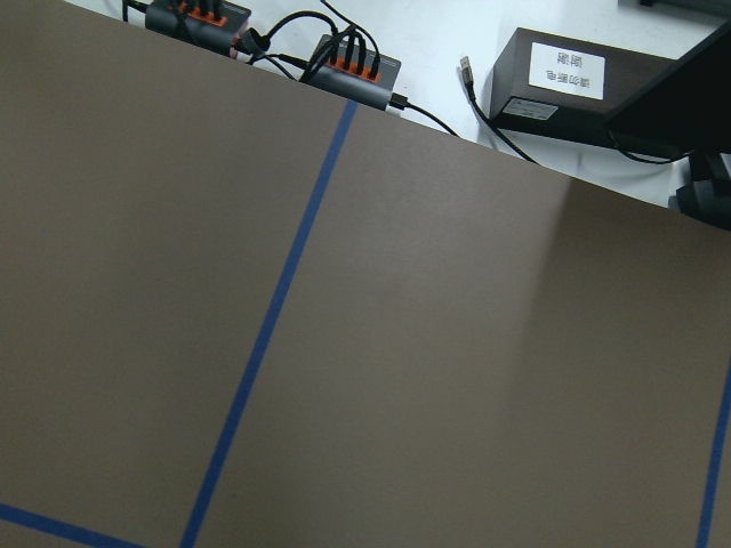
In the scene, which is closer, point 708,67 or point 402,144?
point 708,67

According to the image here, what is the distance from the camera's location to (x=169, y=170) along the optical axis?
44.1 cm

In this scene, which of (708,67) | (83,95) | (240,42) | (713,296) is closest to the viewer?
(708,67)

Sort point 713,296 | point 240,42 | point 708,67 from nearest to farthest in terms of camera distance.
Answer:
point 708,67
point 713,296
point 240,42

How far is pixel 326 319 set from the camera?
0.434 meters

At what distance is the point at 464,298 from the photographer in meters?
0.451

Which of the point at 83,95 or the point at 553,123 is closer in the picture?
the point at 83,95

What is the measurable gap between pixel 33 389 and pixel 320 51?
37.9 cm

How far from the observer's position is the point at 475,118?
1.958ft

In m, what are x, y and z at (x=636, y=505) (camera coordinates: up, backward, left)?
(-0.193, -0.435, -0.223)

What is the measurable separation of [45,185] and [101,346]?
140 mm

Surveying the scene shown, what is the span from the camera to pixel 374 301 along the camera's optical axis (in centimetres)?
44.1

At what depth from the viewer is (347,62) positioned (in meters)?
0.549

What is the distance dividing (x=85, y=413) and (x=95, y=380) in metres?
0.025

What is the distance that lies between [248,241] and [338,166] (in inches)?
4.01

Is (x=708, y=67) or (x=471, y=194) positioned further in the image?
(x=471, y=194)

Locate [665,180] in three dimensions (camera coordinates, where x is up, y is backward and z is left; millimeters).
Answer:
(106, -609, -345)

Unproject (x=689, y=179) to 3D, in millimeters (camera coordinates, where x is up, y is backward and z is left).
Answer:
(108, -614, -375)

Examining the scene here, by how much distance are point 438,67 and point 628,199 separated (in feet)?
0.848

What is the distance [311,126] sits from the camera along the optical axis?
1.521ft

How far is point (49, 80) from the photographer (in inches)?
17.46

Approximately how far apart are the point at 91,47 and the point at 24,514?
0.377m

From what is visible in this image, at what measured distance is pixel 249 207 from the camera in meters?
0.444
